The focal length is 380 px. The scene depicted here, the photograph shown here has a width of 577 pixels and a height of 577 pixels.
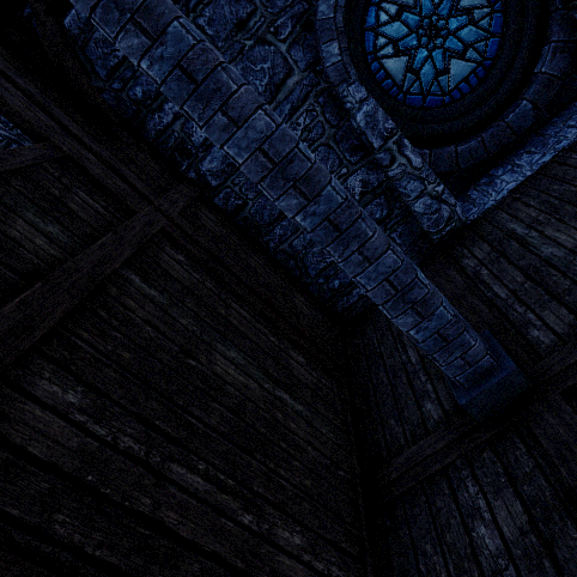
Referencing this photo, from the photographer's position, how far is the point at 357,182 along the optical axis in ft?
16.6

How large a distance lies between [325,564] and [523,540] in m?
1.29

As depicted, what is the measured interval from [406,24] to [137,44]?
4630mm

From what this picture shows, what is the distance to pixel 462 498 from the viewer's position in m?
2.95

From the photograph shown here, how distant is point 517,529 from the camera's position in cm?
254

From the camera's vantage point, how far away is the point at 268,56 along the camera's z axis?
4.41 meters

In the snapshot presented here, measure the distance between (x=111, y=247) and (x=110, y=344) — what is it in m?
0.87

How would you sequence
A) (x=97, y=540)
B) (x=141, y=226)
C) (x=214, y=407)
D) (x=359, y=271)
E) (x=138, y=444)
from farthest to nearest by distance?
(x=141, y=226) > (x=214, y=407) > (x=359, y=271) > (x=138, y=444) > (x=97, y=540)

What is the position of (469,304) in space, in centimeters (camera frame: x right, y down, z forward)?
(204, 17, 415)

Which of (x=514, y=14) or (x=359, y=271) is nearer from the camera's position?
(x=359, y=271)

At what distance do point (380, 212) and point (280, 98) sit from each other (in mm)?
1991

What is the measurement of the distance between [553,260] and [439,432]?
208 centimetres

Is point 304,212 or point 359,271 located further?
point 359,271

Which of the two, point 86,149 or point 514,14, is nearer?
point 86,149

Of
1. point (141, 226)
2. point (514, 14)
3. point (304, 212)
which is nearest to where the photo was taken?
point (304, 212)

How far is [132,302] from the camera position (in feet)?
9.40

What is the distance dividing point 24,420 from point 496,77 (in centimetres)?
662

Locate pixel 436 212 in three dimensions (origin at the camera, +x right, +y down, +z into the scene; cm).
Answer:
(199, -103, 492)

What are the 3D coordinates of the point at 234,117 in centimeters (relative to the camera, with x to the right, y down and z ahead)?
(-31, -100, 220)

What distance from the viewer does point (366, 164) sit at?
4.93 meters

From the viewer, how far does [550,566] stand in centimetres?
229

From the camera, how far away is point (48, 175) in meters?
3.08

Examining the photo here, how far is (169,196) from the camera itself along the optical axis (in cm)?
428
